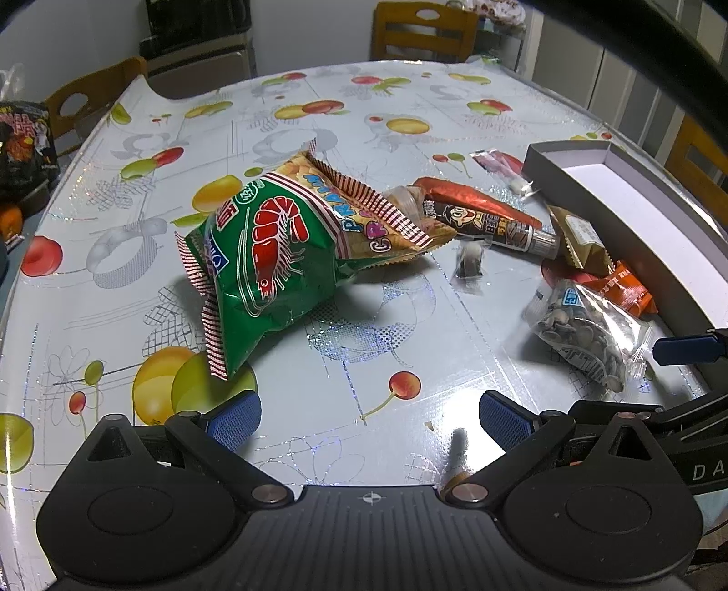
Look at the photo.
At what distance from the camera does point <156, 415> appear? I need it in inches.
6.7 in
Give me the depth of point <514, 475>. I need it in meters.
0.064 m
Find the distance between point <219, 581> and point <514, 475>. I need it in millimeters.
61 mm
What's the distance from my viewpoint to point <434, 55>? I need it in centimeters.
113.1 cm
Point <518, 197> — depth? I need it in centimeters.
30.0 cm
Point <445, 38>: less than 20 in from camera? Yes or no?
no
